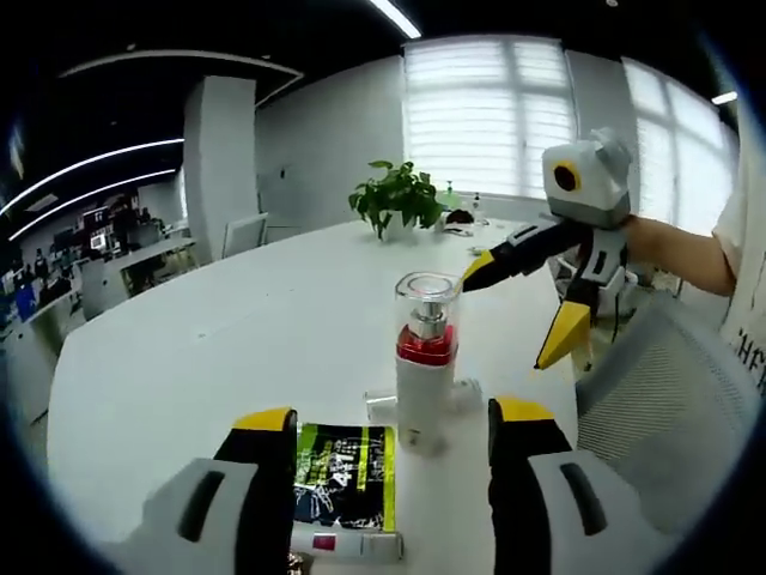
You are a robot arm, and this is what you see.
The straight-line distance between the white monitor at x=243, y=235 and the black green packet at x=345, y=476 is 1235 millimetres.
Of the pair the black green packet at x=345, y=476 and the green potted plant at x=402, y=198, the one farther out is the green potted plant.
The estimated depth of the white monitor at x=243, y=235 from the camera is 1106 millimetres.
